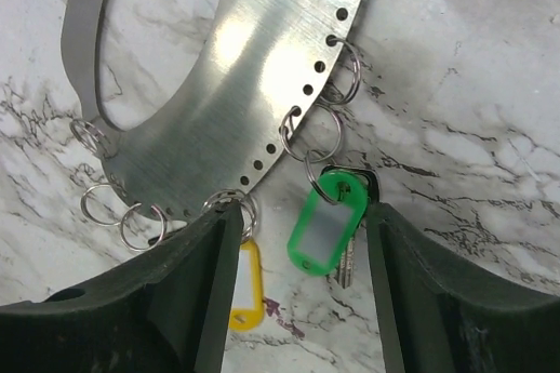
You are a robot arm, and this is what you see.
width of the green-tagged key at (323, 230) in scene: 2.2 cm.
the green-tagged key at (323, 230) camera depth: 17.1 cm.
the yellow-tagged key at (247, 305) depth value: 19.5 cm.
